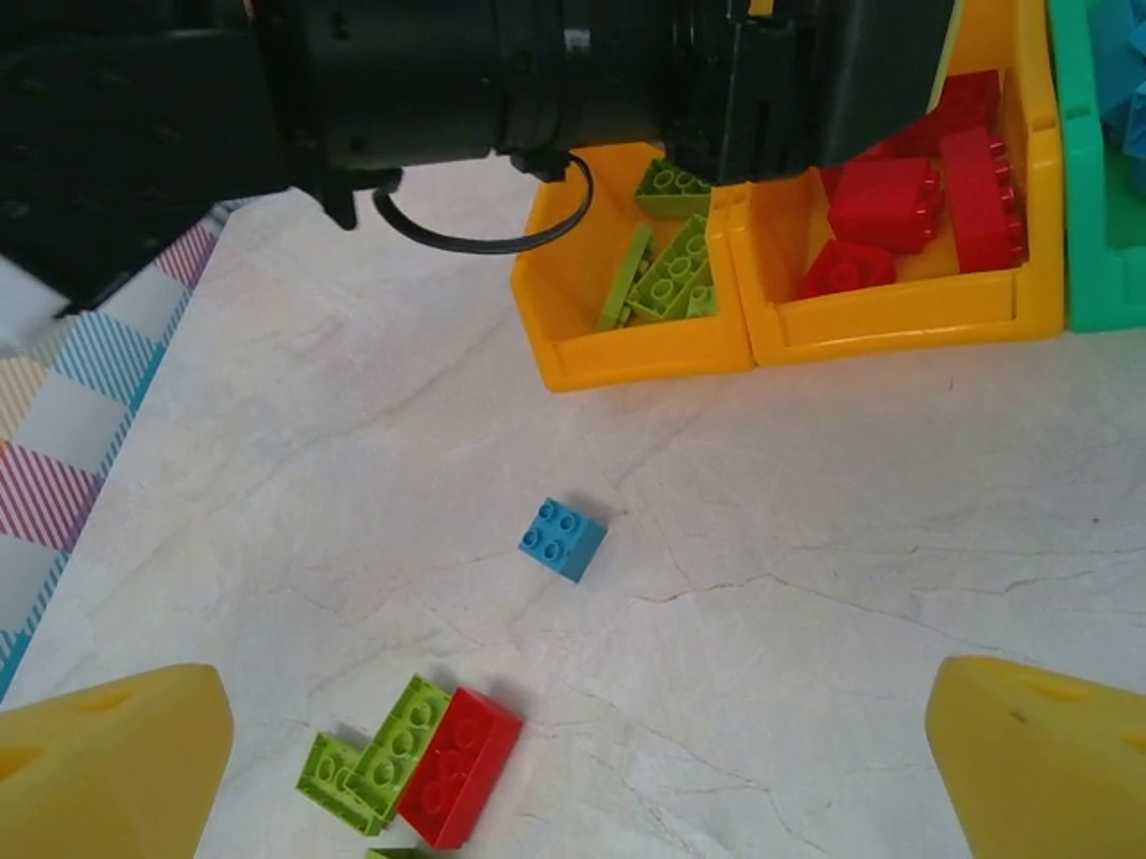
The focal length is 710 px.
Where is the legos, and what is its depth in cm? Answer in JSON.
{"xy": [561, 537], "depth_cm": 35.7}
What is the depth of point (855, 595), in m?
0.288
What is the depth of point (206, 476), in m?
0.617
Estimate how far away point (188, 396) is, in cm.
71.0
